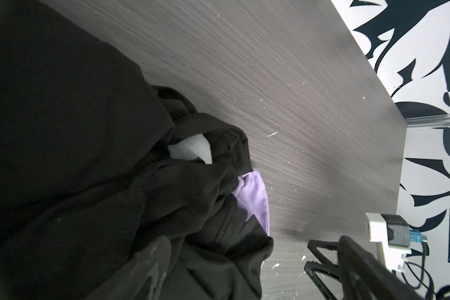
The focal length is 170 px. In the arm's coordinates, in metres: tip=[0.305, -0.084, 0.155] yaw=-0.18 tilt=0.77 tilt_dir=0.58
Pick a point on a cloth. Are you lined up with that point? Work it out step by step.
Cloth: pixel (250, 193)
Spot straight below the gripper: (180, 197)
Gap right in the picture ≈ 0.086 m
Gap up in the picture ≈ -0.001 m
Picture right, in the arm's axes = (cos(yaw), sin(yaw)) = (cos(-0.18), sin(-0.18)) = (0.984, -0.179)
Picture up, in the arm's axes = (-sin(yaw), cos(yaw)) = (0.179, 0.984)
Move = gap right · picture right + gap up · picture up = 0.086 · (0.984, -0.179) + (-0.001) · (0.179, 0.984) = (0.084, -0.016) m
Goal = tip + move = (0.305, -0.084) + (0.084, -0.016) = (0.389, -0.100) m
Distance to move = √(0.084² + (-0.016)²) = 0.086 m
Lined up (within 0.02 m)? 0.086 ≥ 0.02, so no
